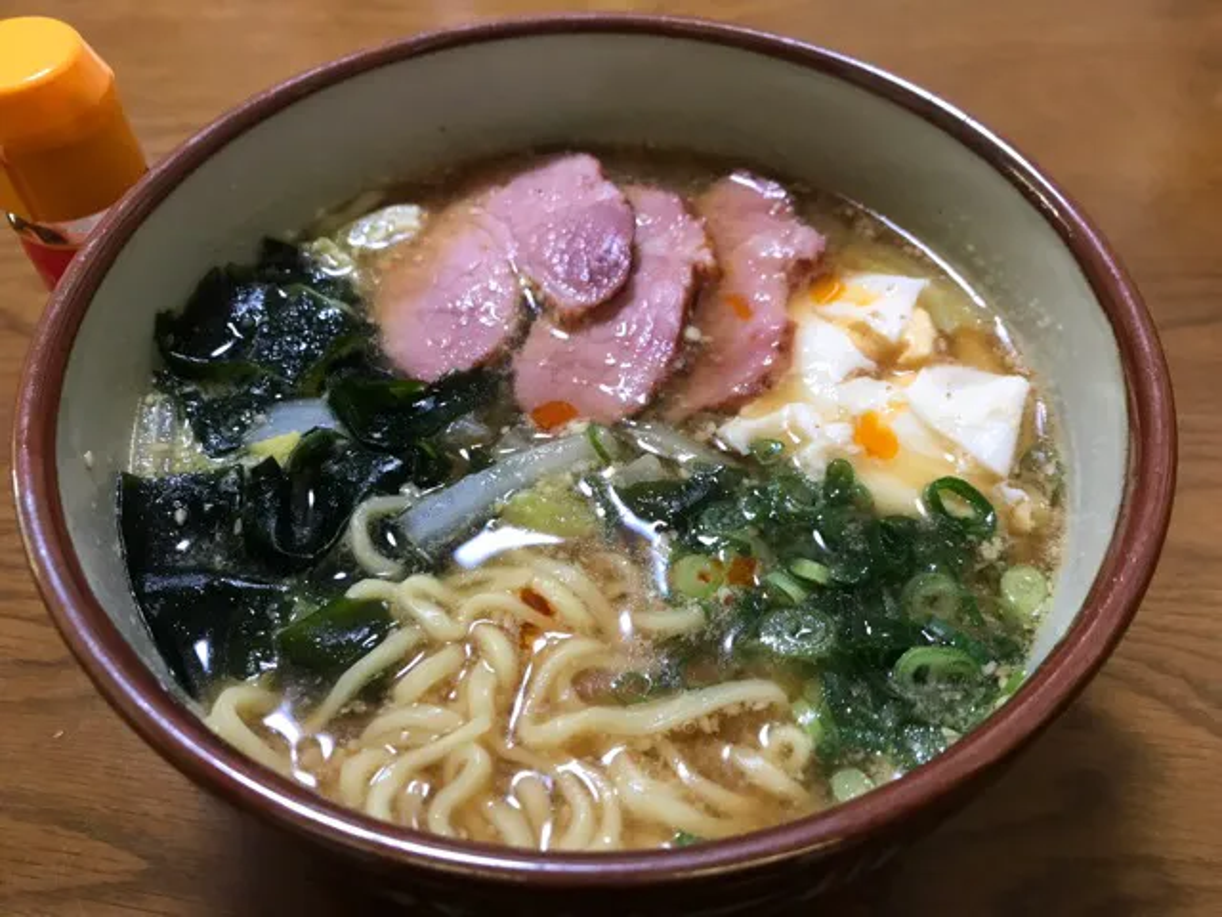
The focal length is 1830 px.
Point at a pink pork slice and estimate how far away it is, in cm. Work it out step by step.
Location: (745, 293)
Endpoints: (720, 407), (770, 182)
Size in pixels = √((770 - 720)² + (407 - 182)²) = 230 px
Actual size ≈ 4.8 cm
Depth = focal length × actual size / size in pixels = 1830 × 4.8 / 230 = 38.2 cm
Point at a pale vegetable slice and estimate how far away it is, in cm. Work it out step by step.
Location: (489, 490)
Endpoints: (405, 533), (589, 440)
Size in pixels = √((589 - 405)² + (533 - 440)²) = 206 px
Actual size ≈ 3.9 cm
Depth = focal length × actual size / size in pixels = 1830 × 3.9 / 206 = 34.6 cm
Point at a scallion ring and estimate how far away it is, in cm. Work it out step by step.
Location: (932, 667)
Endpoints: (892, 671), (978, 663)
Size in pixels = √((978 - 892)² + (671 - 663)²) = 86 px
Actual size ≈ 1.5 cm
Depth = focal length × actual size / size in pixels = 1830 × 1.5 / 86 = 31.9 cm
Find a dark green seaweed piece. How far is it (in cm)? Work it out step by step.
Location: (199, 575)
Endpoints: (163, 478), (235, 677)
Size in pixels = √((235 - 163)² + (677 - 478)²) = 212 px
Actual size ≈ 3.8 cm
Depth = focal length × actual size / size in pixels = 1830 × 3.8 / 212 = 32.8 cm
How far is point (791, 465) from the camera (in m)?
0.353
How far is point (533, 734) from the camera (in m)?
0.318
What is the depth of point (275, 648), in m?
0.326
